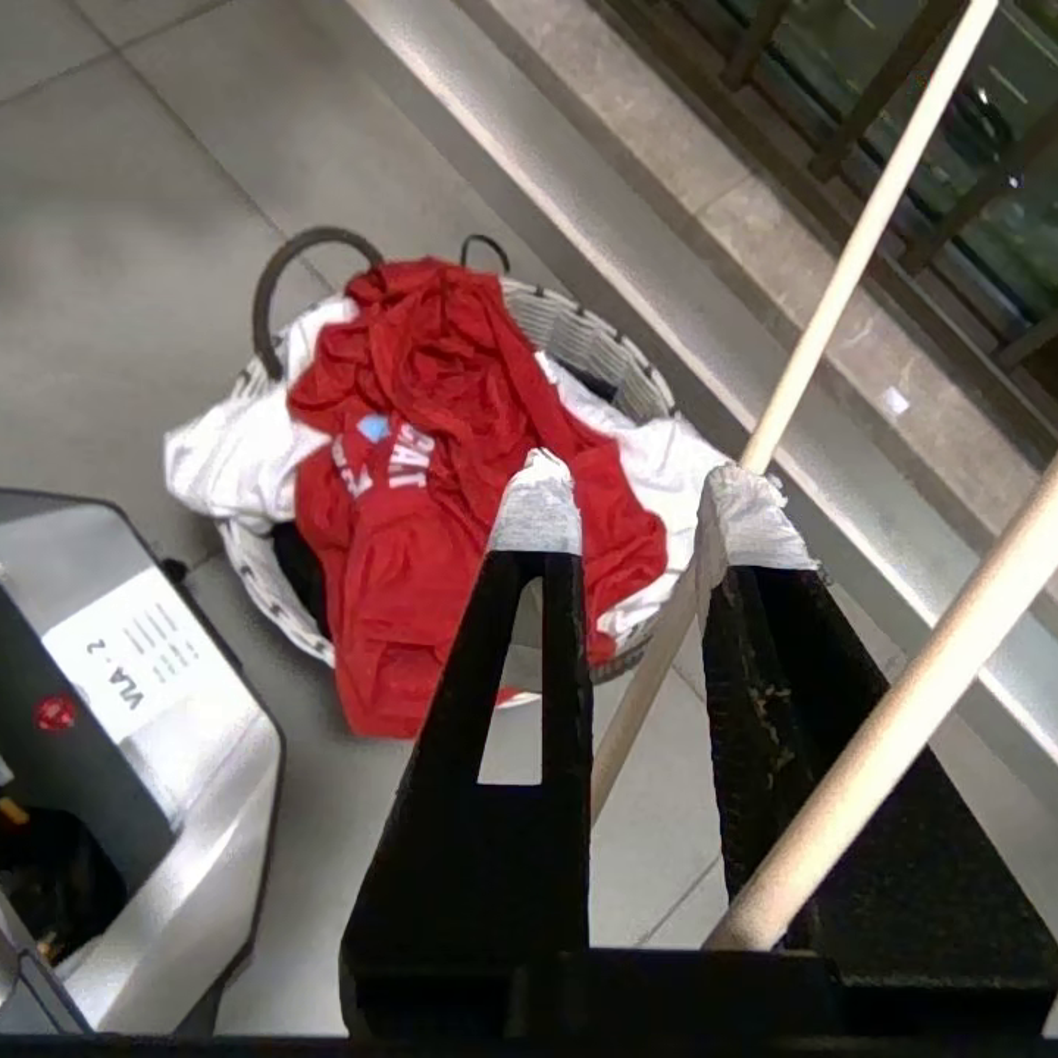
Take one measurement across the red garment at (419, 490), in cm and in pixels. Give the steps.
Physical span ≈ 22.5 cm
Endpoints: (305, 537), (582, 426)
Span in the image = √((582 − 305)² + (537 − 426)²) = 298 px
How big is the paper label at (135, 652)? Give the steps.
Physical span ≈ 10.2 cm
Endpoints: (98, 599), (173, 707)
Span in the image = √((173 − 98)² + (707 − 599)²) = 131 px
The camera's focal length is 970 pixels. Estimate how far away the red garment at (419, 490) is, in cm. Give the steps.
Distance from the camera = focal length × physical span ÷ span in the image = 970 × 22.5 ÷ 298 = 73.2 cm
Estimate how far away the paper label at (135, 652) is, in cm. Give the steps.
Distance from the camera = focal length × physical span ÷ span in the image = 970 × 10.2 ÷ 131 = 75.5 cm
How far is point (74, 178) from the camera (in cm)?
109.2
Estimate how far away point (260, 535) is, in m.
0.758
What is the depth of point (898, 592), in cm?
108.9
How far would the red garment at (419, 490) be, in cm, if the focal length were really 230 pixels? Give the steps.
Distance from the camera = focal length × physical span ÷ span in the image = 230 × 22.5 ÷ 298 = 17.4 cm
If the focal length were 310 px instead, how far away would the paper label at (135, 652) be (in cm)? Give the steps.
Distance from the camera = focal length × physical span ÷ span in the image = 310 × 10.2 ÷ 131 = 24.1 cm
